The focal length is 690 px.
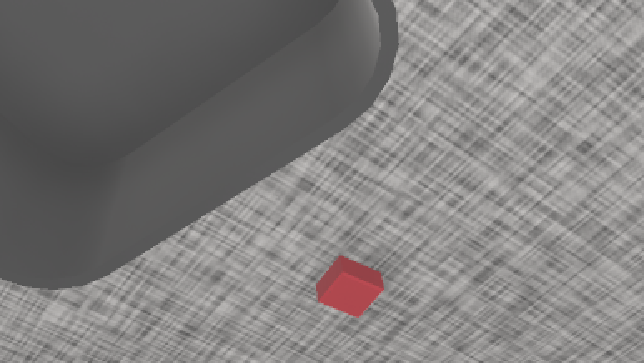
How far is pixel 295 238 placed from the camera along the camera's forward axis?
1.084ft

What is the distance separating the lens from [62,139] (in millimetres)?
285

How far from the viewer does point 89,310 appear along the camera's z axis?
348 millimetres

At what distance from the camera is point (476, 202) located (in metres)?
0.326

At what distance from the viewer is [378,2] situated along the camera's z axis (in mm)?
188

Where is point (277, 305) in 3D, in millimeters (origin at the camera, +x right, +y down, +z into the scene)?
(-23, 63, 355)

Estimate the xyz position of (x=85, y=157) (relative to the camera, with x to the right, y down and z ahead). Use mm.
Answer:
(-102, -10, 291)

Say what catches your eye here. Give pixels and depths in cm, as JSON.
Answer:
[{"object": "bin", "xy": [49, 30], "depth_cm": 25.6}, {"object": "block", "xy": [350, 287], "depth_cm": 33.2}]

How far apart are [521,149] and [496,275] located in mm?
74

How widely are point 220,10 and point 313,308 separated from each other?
0.547 feet

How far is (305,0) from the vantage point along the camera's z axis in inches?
10.19

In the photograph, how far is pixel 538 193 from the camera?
1.067ft

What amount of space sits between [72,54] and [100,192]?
5.7 cm

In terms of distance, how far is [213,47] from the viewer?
26.7 cm
